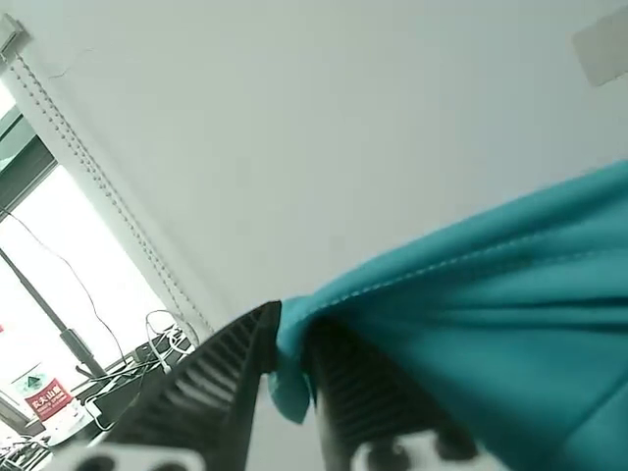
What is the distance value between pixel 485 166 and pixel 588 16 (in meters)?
0.161

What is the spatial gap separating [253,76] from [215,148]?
0.109 metres

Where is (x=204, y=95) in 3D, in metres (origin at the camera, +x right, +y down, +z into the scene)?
(-0.129, -0.173, 0.569)

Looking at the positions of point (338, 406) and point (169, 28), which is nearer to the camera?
point (338, 406)

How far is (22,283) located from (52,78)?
86.09 inches

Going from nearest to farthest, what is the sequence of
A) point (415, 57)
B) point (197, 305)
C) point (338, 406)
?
point (338, 406) < point (415, 57) < point (197, 305)

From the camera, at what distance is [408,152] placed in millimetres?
505

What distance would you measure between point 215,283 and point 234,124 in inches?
9.42

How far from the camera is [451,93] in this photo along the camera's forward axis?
47.0 cm

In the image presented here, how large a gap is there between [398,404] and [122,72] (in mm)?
621

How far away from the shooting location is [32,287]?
7.949 ft

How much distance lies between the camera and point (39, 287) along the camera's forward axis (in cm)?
242.9

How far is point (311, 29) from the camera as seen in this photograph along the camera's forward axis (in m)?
0.496

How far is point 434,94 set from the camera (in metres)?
0.476

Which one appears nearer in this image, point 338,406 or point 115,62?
point 338,406

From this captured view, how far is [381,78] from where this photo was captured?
1.604 feet

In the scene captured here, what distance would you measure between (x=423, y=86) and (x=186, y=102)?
0.978 ft

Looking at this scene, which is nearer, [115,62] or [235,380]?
[235,380]

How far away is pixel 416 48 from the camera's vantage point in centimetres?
46.7

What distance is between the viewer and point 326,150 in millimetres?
538

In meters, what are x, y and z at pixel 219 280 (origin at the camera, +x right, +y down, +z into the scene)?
(-0.128, 0.072, 0.661)

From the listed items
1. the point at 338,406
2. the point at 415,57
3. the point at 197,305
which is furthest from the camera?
the point at 197,305

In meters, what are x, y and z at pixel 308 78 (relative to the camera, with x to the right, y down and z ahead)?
(0.003, -0.178, 0.515)
